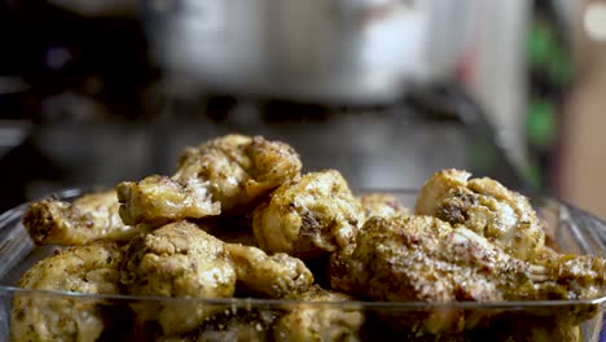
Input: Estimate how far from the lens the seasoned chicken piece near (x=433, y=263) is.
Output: 0.537 metres
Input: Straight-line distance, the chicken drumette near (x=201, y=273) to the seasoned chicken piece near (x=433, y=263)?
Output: 0.096 metres
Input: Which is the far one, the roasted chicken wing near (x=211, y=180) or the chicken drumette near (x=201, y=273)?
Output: the roasted chicken wing
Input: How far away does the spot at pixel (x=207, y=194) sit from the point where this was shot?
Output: 0.610 metres
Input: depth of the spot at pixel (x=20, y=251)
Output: 0.628 metres
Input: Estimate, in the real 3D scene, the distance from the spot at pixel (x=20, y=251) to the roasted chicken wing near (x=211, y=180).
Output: 0.101 metres
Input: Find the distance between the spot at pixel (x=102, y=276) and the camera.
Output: 0.556 metres
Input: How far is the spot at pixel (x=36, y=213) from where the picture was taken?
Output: 0.620 metres
